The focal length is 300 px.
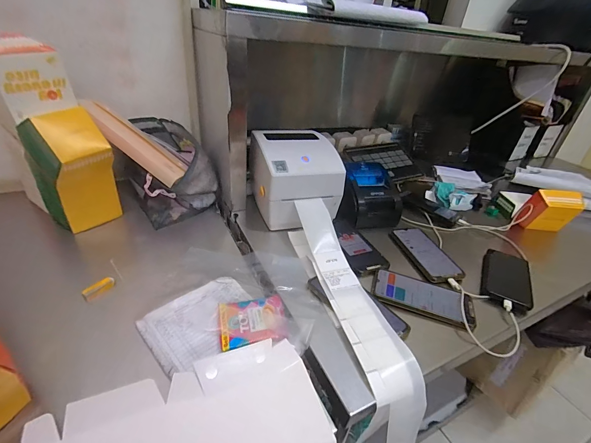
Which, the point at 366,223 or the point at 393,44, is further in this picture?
the point at 393,44

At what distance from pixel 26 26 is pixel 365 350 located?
2.857 ft

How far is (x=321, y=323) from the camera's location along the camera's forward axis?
47.7 centimetres

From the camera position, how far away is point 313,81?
4.753 ft

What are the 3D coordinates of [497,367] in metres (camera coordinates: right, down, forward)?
(0.682, 0.492, 1.020)

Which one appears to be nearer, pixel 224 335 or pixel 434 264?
pixel 224 335

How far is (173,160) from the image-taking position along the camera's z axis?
680 mm

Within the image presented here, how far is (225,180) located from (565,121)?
1455 millimetres

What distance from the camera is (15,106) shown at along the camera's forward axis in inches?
20.45

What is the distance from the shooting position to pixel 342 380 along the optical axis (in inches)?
16.33

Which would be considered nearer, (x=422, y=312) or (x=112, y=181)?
(x=422, y=312)

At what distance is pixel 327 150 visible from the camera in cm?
68.4

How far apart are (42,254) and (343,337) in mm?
877

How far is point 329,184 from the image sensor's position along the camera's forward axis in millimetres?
637

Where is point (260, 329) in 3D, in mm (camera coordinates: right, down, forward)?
(-55, 168, 471)

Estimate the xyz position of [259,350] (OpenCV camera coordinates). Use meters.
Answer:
(-0.050, 0.179, 0.419)

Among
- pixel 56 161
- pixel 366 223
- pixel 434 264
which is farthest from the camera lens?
pixel 366 223

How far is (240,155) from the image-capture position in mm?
672

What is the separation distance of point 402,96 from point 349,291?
4.377 feet

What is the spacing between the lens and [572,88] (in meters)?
1.19

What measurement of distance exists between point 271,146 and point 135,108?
1.341 feet

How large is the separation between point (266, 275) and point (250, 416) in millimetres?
246

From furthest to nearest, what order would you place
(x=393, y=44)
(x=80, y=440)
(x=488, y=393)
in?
1. (x=393, y=44)
2. (x=488, y=393)
3. (x=80, y=440)
